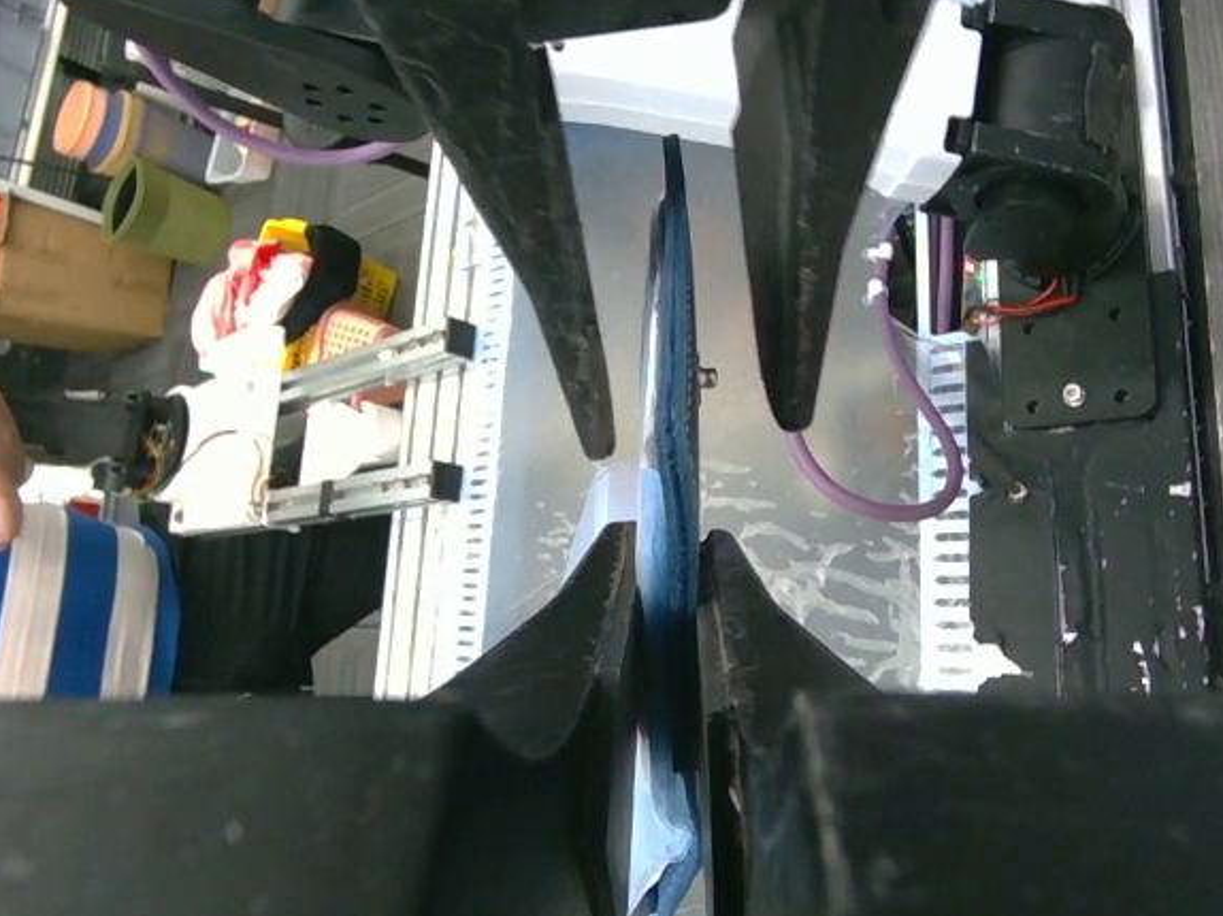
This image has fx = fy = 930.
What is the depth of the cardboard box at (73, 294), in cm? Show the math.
Actual size ≈ 43.5 cm
Edges: (58, 349), (94, 224)
Size in pixels = √((94 - 58)² + (349 - 224)²) = 130 px
Distance = focal length · actual size / size in pixels = 930 · 43.5 / 130 = 311.2 cm
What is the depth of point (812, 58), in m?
0.123
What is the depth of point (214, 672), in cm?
99.7
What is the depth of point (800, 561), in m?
0.512
